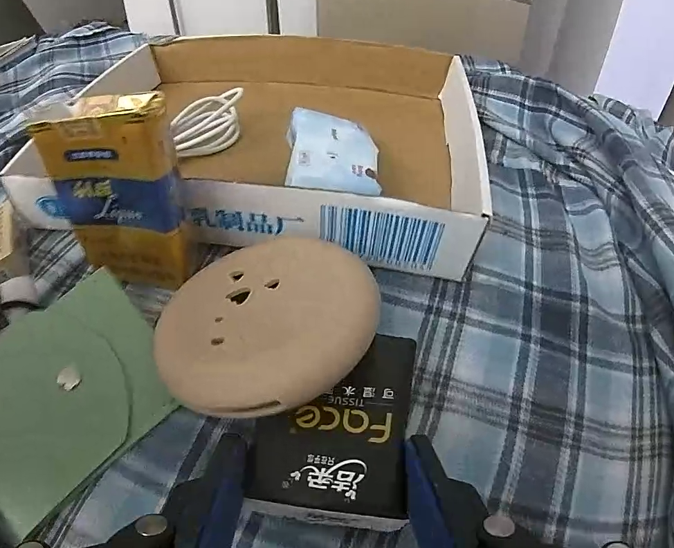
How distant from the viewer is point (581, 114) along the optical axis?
0.805 ft

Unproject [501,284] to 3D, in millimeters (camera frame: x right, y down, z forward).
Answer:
(76, 3, 187)

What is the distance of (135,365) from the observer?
0.14 meters

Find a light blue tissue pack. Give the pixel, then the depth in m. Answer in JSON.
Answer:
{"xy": [332, 151], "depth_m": 0.191}

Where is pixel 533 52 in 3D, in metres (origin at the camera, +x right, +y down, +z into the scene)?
(0.729, -0.853, 1.321)

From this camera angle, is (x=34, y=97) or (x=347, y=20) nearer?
(x=34, y=97)

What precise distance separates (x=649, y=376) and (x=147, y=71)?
0.38m

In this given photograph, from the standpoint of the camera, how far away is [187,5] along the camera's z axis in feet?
4.55

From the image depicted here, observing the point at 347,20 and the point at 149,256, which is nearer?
the point at 149,256

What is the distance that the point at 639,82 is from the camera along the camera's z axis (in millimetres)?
893

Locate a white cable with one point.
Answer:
(211, 126)

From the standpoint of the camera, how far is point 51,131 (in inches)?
4.79

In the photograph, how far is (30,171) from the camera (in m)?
0.19

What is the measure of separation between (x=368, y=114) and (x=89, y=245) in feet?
0.64

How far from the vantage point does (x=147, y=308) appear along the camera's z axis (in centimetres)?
17.0

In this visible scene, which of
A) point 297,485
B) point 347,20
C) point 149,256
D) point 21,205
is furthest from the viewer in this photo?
point 347,20

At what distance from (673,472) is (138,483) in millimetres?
212

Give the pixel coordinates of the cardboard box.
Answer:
(467, 151)

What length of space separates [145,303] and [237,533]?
0.10 m

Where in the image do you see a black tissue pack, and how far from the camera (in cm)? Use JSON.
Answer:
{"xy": [335, 448], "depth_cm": 10.8}

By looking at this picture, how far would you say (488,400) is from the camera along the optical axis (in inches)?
5.85
